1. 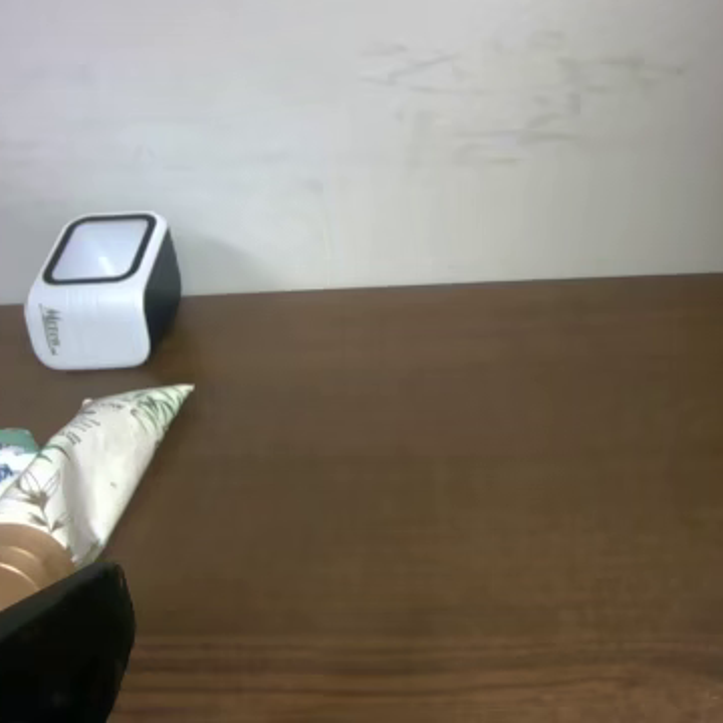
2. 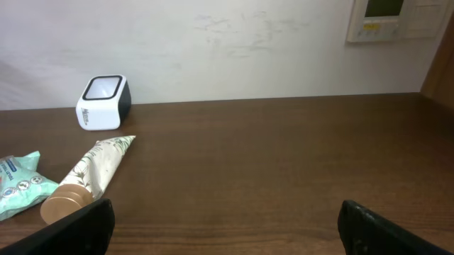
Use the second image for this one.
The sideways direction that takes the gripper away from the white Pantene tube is right.
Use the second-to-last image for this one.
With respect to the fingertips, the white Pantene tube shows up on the left side of the frame.
